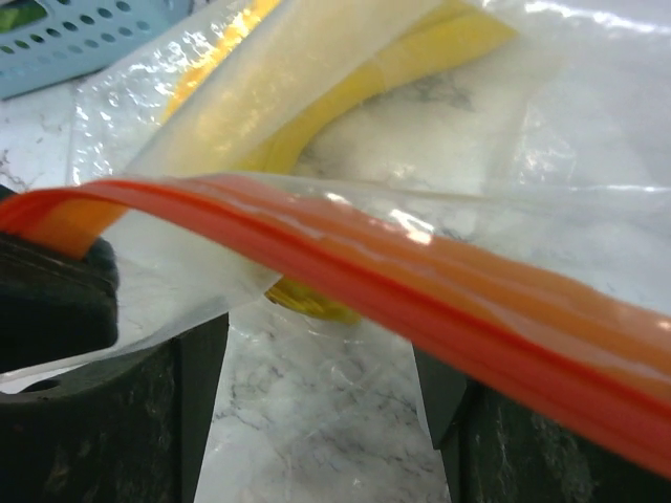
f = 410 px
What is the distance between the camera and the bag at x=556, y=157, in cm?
16.8
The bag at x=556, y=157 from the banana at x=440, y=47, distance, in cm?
7.5
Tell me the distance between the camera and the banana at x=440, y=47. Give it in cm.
19.4
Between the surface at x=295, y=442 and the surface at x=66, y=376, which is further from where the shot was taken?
surface at x=295, y=442
